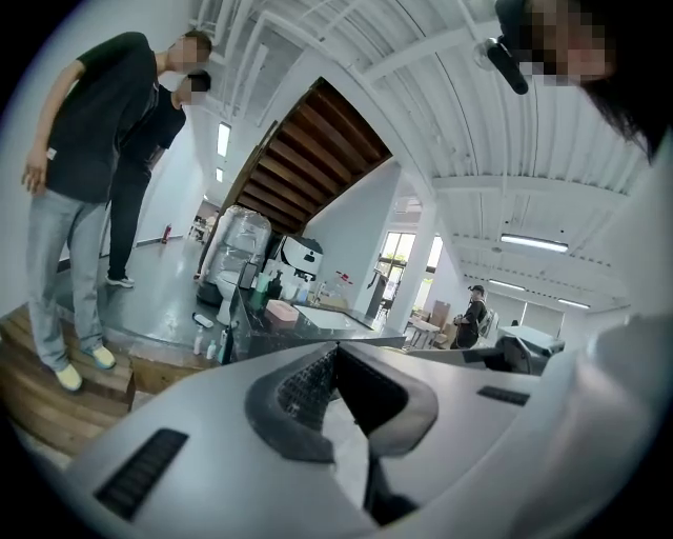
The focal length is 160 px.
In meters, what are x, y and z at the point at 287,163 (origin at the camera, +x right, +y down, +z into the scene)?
(-0.640, -1.389, 1.847)

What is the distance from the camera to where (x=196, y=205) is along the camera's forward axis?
10.747 ft

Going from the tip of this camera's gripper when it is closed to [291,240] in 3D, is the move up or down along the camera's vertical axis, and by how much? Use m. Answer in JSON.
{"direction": "up", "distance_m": 0.394}

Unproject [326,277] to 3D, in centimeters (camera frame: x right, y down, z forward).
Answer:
(-11.9, 12.2, 202.5)

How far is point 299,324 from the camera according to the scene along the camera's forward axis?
0.559m

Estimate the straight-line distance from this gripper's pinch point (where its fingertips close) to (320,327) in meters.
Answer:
0.540

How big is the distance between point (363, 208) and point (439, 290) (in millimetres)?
4655

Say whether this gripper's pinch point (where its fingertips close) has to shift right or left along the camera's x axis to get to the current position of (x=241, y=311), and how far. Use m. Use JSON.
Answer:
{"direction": "left", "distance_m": 0.345}

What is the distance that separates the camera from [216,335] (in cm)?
98.0

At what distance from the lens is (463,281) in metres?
4.893

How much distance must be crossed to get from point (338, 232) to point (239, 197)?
1.643m

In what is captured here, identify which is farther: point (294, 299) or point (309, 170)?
point (309, 170)

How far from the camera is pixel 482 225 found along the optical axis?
2.366m

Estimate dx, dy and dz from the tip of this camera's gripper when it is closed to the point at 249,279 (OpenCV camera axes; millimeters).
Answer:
(-423, 3, 602)

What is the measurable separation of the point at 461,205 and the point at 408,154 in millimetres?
1532

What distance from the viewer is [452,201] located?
2.242 metres

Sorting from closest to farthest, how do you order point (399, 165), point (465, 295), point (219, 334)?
1. point (219, 334)
2. point (399, 165)
3. point (465, 295)

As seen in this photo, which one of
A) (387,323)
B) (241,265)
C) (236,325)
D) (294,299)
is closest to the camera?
(236,325)

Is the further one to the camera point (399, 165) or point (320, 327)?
point (399, 165)

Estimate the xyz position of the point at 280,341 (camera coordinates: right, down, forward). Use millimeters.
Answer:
(-159, 212, 419)

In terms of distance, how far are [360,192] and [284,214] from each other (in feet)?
4.533

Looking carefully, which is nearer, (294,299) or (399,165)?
(294,299)

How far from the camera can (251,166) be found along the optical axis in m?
1.799

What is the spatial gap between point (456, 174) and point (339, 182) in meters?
1.689

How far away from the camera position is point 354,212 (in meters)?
2.041

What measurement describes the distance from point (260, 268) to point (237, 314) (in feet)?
4.077

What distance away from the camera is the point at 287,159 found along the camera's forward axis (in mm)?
1725
